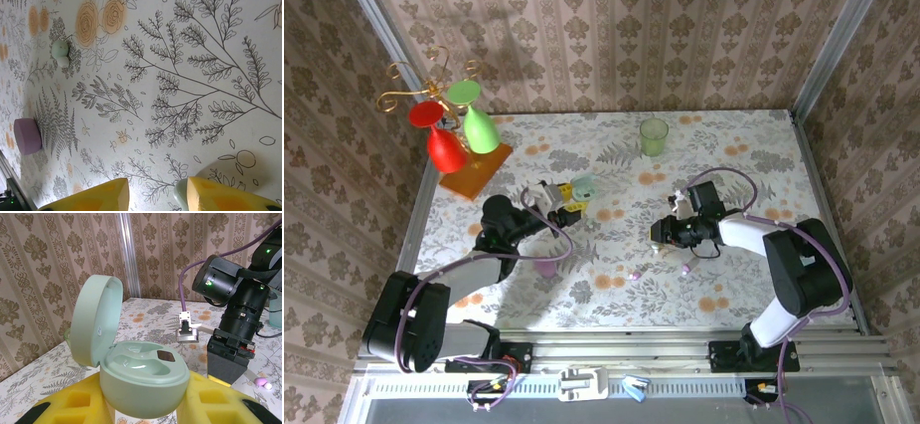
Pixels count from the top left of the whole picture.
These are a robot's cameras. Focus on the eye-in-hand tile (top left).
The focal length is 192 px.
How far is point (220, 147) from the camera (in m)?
0.102
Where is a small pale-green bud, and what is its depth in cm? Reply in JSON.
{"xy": [180, 194], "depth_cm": 11.6}
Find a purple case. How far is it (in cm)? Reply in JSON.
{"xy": [27, 136], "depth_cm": 28.0}
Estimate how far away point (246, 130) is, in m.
0.092
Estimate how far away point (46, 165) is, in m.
0.293
